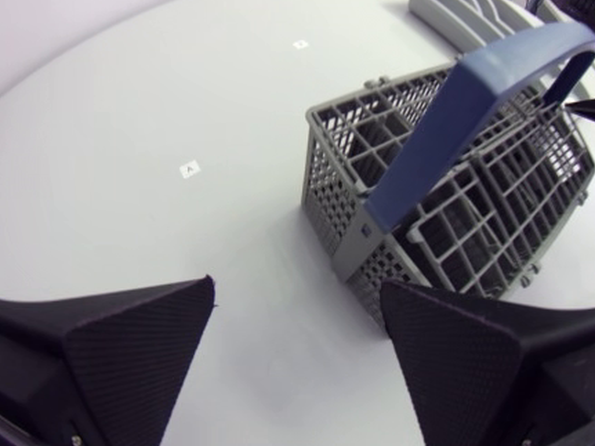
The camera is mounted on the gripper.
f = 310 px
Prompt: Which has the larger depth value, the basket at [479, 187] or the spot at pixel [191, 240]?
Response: The spot at pixel [191, 240] sits farther back.

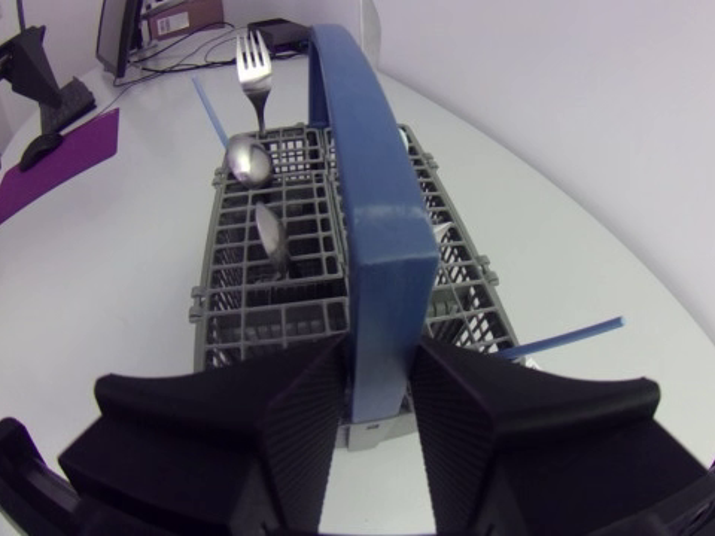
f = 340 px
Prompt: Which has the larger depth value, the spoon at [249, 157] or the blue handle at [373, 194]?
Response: The spoon sits farther back.

